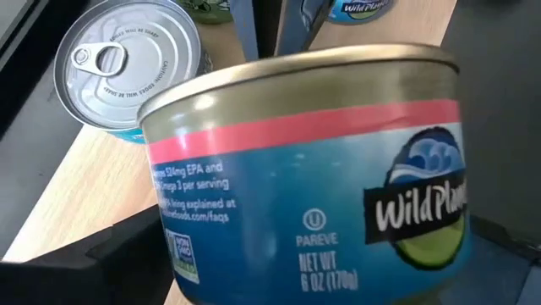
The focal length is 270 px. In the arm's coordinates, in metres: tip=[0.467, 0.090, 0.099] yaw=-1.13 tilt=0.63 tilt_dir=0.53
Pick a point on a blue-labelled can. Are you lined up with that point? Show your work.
Blue-labelled can: pixel (313, 203)
Where the gripper would land if lowered straight down: (298, 202)
Offset right in the picture ≈ 0.001 m
Offset up in the picture ≈ -0.006 m
Picture right, in the arm's axes = (cos(yaw), sin(yaw)) = (cos(-1.13), sin(-1.13)) = (0.427, -0.904)
Picture up, in the arm's axes = (-sin(yaw), cos(yaw)) = (0.904, 0.427)
Move = offset right × picture right + offset up × picture up = 0.001 × (0.427, -0.904) + (-0.006) × (0.904, 0.427) = (-0.005, -0.003) m
Goal = tip + move = (0.467, 0.090) + (-0.005, -0.003) = (0.462, 0.087) m
Distance to move = √((-0.005)² + (-0.003)²) = 0.006 m
Lined up (within 0.02 m)? 0.006 < 0.02, so yes
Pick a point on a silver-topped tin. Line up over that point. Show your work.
Silver-topped tin: pixel (127, 69)
Where the gripper would land if lowered straight down: (298, 202)
Offset right in the picture ≈ -0.093 m
Offset up in the picture ≈ 0.077 m
Picture right, in the arm's axes = (cos(yaw), sin(yaw)) = (cos(-1.13), sin(-1.13)) = (0.427, -0.904)
Picture up, in the arm's axes = (-sin(yaw), cos(yaw)) = (0.904, 0.427)
Move = offset right × picture right + offset up × picture up = -0.093 × (0.427, -0.904) + 0.077 × (0.904, 0.427) = (0.030, 0.117) m
Goal = tip + move = (0.467, 0.090) + (0.030, 0.117) = (0.497, 0.207) m
Distance to move = √(0.030² + 0.117²) = 0.121 m
Lined up before the move (within 0.02 m)? 0.121 ≥ 0.02, so no
